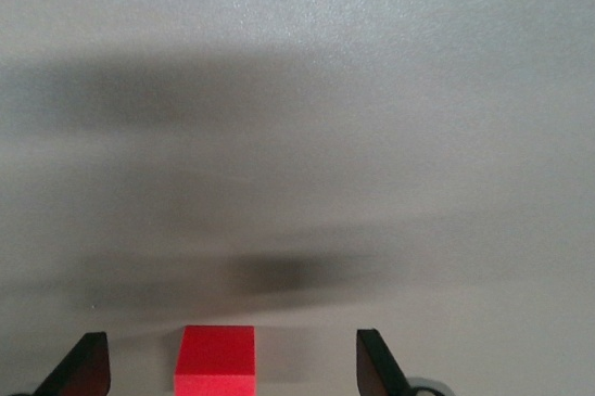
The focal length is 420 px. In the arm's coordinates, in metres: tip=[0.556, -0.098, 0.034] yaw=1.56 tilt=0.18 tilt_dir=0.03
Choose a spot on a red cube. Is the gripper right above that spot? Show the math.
Red cube: pixel (216, 366)
Where the gripper would land: (236, 282)
Error right in the picture ≈ -0.009 m
Error up in the picture ≈ -0.028 m
Picture right, in the arm's axes = (cos(yaw), sin(yaw)) = (cos(1.56), sin(1.56)) = (0.011, 1.000)
Picture up, in the arm's axes = (-sin(yaw), cos(yaw)) = (-1.000, 0.011)
Move = error right × picture right + error up × picture up = -0.009 × (0.011, 1.000) + (-0.028) × (-1.000, 0.011) = (0.028, -0.009) m
Goal = tip + move = (0.556, -0.098) + (0.028, -0.009) = (0.584, -0.107) m
Length of the move = √(0.028² + (-0.009)²) = 0.029 m
Lined up (within 0.02 m)? 0.029 ≥ 0.02, so no
